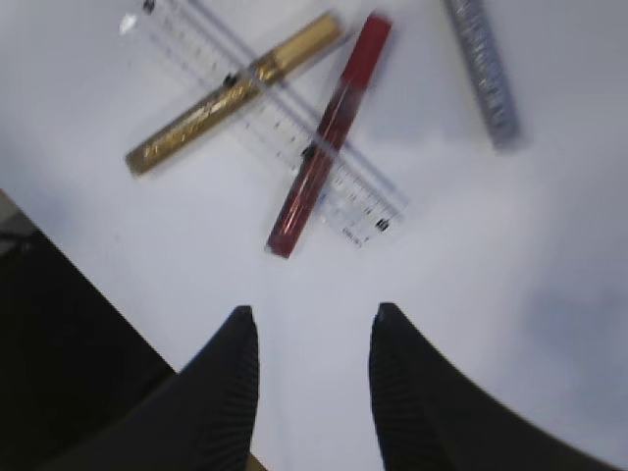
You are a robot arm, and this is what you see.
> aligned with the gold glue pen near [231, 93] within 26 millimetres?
No.
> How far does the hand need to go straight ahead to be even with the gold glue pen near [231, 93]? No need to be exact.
133 millimetres.
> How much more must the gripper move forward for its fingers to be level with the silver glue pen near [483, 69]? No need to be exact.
121 millimetres.
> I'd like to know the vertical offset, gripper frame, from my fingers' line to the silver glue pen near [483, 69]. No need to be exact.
44 millimetres up.
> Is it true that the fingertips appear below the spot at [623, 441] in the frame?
No.
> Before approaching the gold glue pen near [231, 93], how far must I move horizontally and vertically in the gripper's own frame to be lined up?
35 millimetres left, 32 millimetres up.
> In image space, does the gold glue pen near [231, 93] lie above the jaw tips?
Yes.
